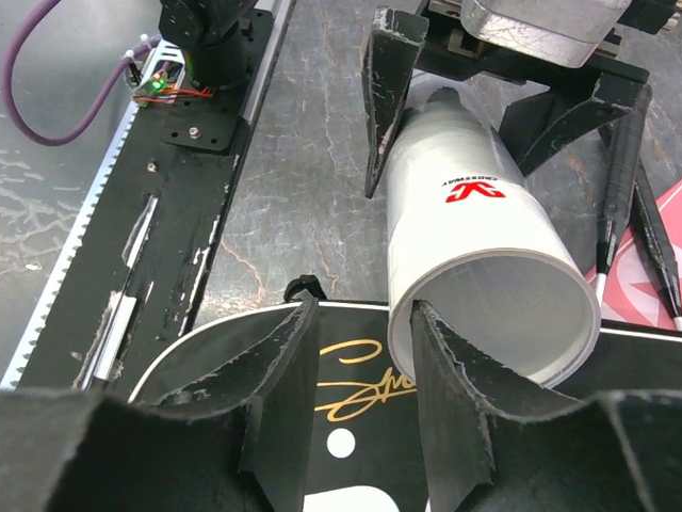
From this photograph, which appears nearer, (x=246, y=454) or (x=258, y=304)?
(x=246, y=454)

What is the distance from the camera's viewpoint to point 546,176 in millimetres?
458

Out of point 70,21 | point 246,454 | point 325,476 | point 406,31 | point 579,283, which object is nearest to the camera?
point 246,454

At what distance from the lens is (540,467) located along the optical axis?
0.133ft

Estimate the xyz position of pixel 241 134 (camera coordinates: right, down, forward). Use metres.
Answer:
(-0.100, -0.123, 0.476)

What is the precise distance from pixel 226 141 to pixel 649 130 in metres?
0.453

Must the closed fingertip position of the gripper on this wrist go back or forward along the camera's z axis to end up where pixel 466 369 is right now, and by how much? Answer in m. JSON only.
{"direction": "back", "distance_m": 0.062}

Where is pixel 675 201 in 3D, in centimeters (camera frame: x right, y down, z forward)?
(33.0, -5.4, 43.1)

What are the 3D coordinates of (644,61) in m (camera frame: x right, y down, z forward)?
(0.362, -0.232, 0.523)

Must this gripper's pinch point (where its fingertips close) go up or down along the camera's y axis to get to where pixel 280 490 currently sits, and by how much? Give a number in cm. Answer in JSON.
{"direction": "down", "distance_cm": 2.0}

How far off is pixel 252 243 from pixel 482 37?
32.1 cm

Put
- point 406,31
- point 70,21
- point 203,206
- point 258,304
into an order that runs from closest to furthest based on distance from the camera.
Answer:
point 406,31
point 258,304
point 203,206
point 70,21

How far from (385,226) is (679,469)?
41.0 centimetres

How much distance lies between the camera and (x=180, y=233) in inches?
17.03

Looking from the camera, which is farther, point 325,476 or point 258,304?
point 258,304

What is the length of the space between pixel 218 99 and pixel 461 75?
0.313m

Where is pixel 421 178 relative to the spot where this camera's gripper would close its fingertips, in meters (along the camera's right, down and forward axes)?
(0.024, -0.048, 0.032)

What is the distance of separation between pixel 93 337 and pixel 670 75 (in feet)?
2.186

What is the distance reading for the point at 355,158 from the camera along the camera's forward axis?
18.39 inches

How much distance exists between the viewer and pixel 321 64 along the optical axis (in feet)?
1.695

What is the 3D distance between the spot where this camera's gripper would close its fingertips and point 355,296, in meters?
0.261

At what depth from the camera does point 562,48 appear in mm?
135

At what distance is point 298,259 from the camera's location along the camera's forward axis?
1.388ft

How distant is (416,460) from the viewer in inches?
12.28

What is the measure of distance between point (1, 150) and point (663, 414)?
0.570 meters

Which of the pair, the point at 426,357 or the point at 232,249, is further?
the point at 232,249

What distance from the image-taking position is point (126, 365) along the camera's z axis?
15.22 inches
